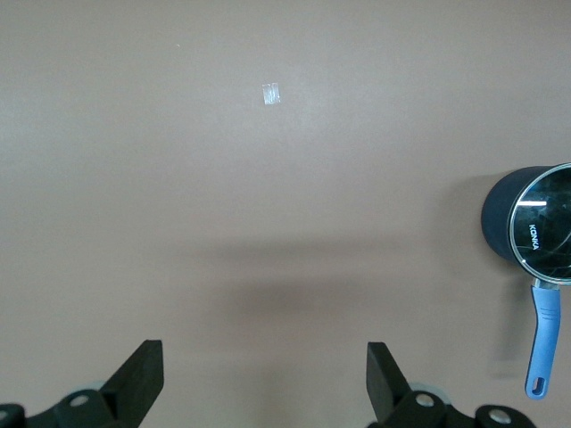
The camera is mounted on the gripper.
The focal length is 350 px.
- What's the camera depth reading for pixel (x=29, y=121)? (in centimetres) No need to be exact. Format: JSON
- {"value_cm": 55}
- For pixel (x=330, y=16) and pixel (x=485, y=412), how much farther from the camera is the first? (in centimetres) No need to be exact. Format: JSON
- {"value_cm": 41}
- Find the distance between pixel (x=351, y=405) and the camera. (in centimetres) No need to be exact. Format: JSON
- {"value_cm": 62}
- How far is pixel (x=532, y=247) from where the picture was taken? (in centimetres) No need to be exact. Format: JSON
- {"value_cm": 51}
